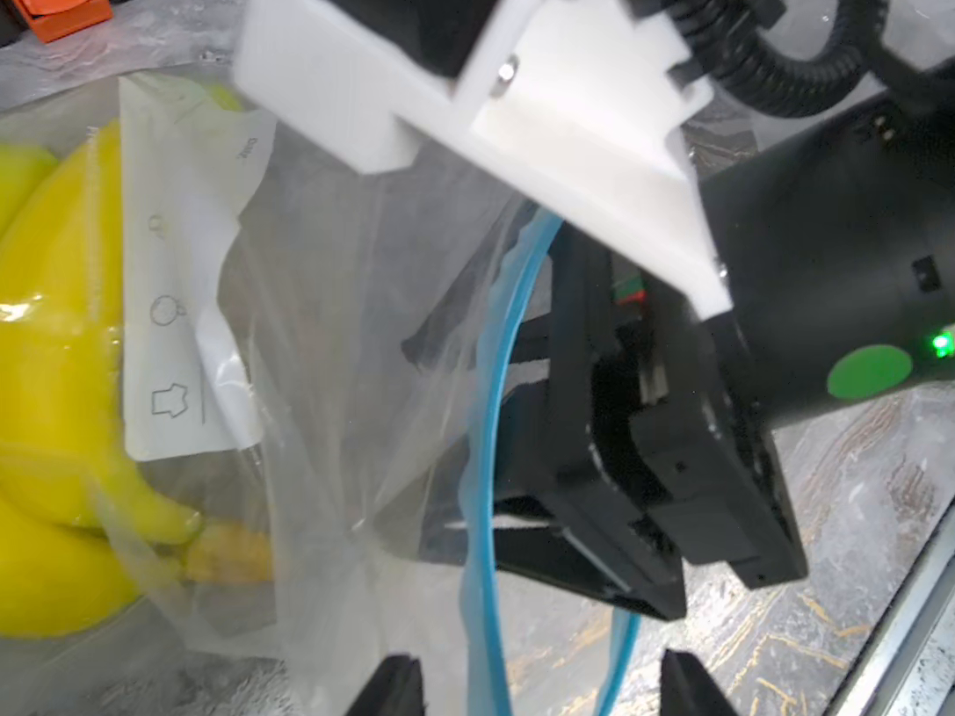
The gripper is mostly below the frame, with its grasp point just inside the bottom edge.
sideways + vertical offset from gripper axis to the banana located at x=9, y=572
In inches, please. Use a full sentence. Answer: The in-plane displacement from the gripper axis to the banana located at x=9, y=572 amounts to 6.3 inches left and 1.8 inches down.
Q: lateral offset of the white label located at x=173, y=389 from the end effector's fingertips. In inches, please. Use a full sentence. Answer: The left/right gap between the gripper fingers and the white label located at x=173, y=389 measures 4.6 inches left.
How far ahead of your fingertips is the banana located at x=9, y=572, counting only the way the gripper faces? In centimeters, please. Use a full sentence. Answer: Along the gripper's pointing direction, the banana located at x=9, y=572 lies ahead of the fingertips by 6.8 centimeters.
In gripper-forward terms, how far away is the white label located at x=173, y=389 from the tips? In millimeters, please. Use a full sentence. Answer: Moving straight along its axis, the tool tip reaches the level of the white label located at x=173, y=389 after 100 millimeters.
